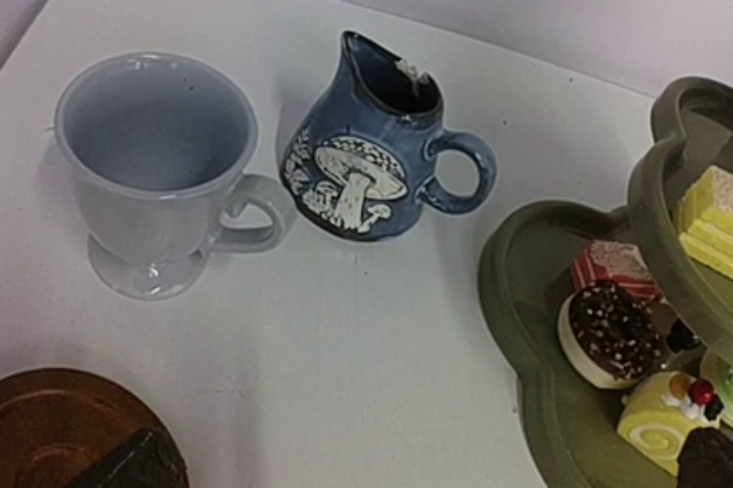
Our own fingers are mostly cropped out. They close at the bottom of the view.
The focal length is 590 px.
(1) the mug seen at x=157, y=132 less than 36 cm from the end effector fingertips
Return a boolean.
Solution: true
